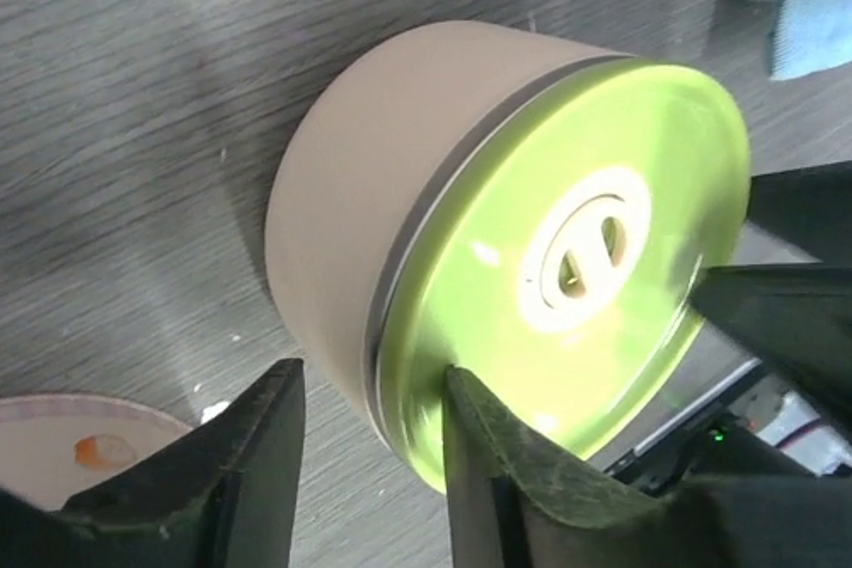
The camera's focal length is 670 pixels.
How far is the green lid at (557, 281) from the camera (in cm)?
14.9
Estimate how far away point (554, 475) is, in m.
0.085
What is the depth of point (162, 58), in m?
0.150
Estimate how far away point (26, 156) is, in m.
0.144
